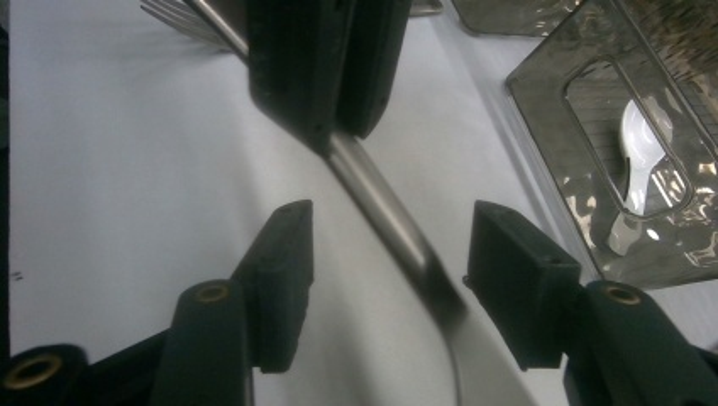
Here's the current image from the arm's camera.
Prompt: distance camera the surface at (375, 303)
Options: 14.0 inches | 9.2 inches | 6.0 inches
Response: 6.0 inches

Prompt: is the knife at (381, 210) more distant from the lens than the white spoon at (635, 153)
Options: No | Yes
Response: No

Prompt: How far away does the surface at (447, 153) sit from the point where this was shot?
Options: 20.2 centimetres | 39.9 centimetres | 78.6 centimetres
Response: 20.2 centimetres

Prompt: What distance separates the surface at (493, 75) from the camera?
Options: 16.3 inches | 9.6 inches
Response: 9.6 inches

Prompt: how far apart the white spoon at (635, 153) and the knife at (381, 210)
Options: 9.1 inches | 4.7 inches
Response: 9.1 inches

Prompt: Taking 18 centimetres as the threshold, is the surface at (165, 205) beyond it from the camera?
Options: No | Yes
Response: No

